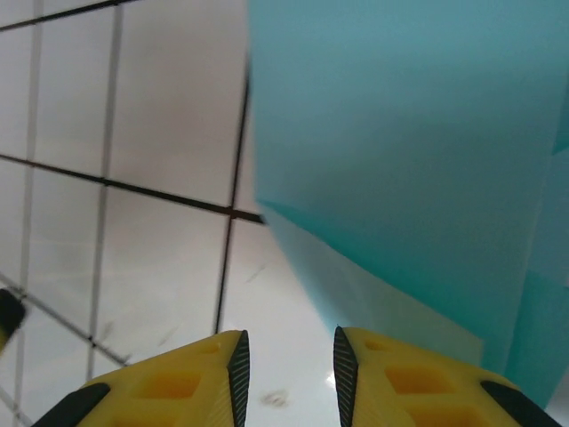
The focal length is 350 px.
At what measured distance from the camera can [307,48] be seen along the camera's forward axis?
0.13 m

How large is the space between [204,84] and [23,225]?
0.686 ft

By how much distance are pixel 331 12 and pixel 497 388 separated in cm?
12.2

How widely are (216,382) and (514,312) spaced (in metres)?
0.08

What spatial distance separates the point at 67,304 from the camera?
0.23m

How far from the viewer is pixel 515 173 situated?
3.75 inches

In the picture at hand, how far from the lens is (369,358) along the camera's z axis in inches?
2.83

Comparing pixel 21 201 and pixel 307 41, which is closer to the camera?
pixel 307 41

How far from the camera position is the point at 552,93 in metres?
0.09

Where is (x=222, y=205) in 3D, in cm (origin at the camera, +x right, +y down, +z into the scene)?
(-2.7, -0.5, 15.4)

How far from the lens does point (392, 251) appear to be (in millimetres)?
114

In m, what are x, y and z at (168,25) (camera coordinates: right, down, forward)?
(-0.057, -0.094, 0.171)

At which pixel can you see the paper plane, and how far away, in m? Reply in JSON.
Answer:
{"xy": [409, 151], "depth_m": 0.110}

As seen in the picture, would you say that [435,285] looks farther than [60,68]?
No

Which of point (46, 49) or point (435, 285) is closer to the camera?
point (435, 285)

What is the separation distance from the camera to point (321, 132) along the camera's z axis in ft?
0.42

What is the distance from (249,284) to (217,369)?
0.257 feet

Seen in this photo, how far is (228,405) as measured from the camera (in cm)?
6.9
